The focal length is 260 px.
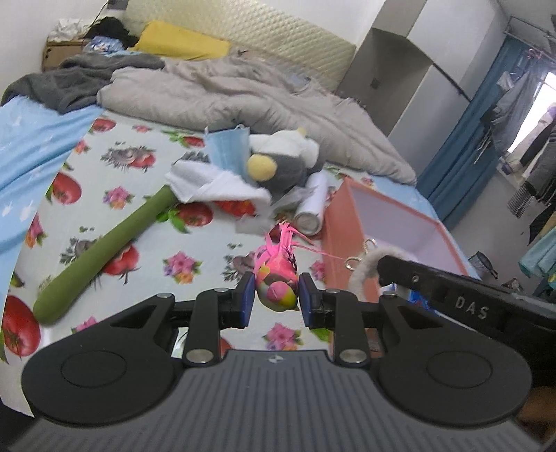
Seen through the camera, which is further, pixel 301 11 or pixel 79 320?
pixel 301 11

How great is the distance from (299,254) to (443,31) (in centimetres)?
210.7

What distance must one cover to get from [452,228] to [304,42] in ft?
7.14

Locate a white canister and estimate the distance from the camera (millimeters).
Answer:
(313, 205), 528 millimeters

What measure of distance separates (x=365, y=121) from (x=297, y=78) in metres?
0.43

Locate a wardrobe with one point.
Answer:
(400, 63)

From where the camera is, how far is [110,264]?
0.31 meters

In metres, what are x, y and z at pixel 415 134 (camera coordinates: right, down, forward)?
(1.238, -0.753, 2.013)

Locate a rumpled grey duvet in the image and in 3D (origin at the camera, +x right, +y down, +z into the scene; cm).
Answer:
(243, 94), at (-10.8, -39.7, 76.1)

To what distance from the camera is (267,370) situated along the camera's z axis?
0.177ft

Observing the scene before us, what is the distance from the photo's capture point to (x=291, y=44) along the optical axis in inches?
65.88

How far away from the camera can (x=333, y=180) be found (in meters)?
0.79

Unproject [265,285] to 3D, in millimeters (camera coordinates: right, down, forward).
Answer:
(-7, 38, 145)

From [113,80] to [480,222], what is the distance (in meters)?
2.82

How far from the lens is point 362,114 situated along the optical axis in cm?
131.3

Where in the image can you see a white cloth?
(215, 184)

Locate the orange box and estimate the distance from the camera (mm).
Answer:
(348, 223), 452 mm

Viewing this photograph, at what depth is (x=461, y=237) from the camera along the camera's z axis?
209.5cm

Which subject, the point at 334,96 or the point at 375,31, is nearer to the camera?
the point at 334,96

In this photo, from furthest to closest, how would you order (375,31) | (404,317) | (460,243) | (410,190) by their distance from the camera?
(460,243) → (375,31) → (410,190) → (404,317)

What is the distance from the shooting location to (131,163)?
47.3 centimetres

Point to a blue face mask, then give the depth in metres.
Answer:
(226, 146), 0.500 metres

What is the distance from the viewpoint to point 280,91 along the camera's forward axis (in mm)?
963
